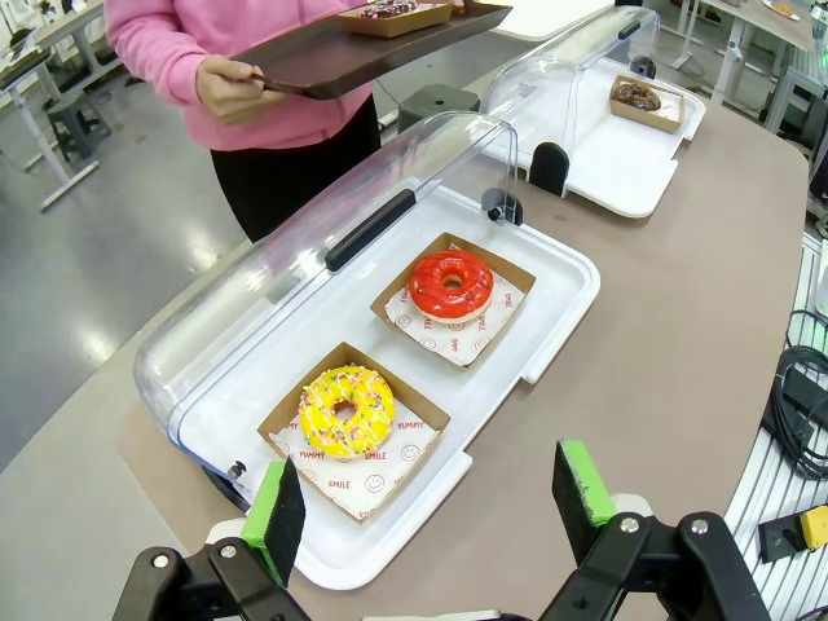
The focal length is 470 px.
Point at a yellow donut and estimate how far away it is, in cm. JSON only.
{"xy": [357, 387], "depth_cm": 44.5}
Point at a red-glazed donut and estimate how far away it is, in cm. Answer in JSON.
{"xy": [449, 283], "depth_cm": 52.4}
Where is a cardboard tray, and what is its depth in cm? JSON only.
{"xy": [415, 22], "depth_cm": 55.9}
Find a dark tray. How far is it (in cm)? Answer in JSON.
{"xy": [320, 61], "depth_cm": 51.2}
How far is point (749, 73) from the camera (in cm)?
255.9
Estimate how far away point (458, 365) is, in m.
0.472
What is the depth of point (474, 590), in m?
0.368
